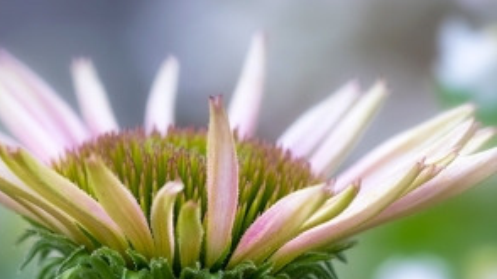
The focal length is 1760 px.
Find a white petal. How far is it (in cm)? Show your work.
Location: (249, 90)
Edges: (240, 137), (259, 34)
Apparent size = √((259 - 240)² + (137 - 34)²) = 105 px
True size ≈ 1.2 cm
Depth = focal length × true size / apparent size = 1760 × 1.2 / 105 = 20.1 cm
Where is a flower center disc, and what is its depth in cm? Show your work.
Location: (190, 168)
Edges: (61, 158), (315, 181)
Apparent size = √((315 - 61)² + (181 - 158)²) = 255 px
True size ≈ 2.6 cm
Depth = focal length × true size / apparent size = 1760 × 2.6 / 255 = 17.9 cm
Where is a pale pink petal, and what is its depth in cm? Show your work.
Location: (220, 183)
Edges: (217, 261), (220, 97)
Apparent size = √((220 - 217)² + (261 - 97)²) = 164 px
True size ≈ 1.5 cm
Depth = focal length × true size / apparent size = 1760 × 1.5 / 164 = 16.1 cm
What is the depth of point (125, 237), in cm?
16.6
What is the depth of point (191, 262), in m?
0.167
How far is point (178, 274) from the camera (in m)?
0.168
